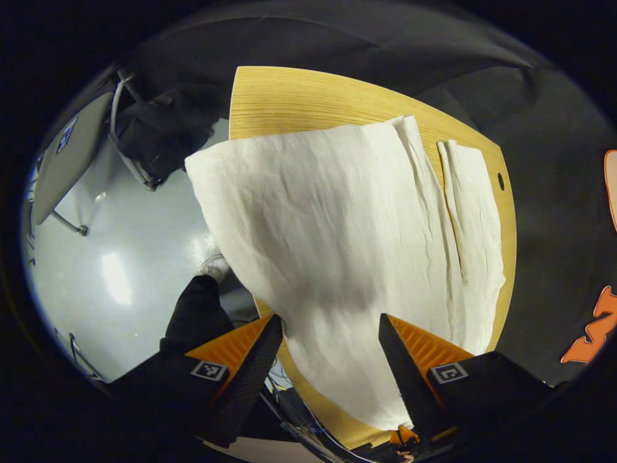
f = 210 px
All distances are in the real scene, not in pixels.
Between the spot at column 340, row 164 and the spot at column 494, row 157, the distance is 58.7 cm.
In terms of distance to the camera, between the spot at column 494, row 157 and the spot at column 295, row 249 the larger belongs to the spot at column 494, row 157.
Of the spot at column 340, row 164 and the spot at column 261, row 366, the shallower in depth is the spot at column 261, row 366.
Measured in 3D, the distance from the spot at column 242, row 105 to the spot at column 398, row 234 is 22.0 cm.
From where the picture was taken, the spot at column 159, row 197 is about 73.7 cm away.
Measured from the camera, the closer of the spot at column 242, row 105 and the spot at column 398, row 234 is the spot at column 242, row 105.
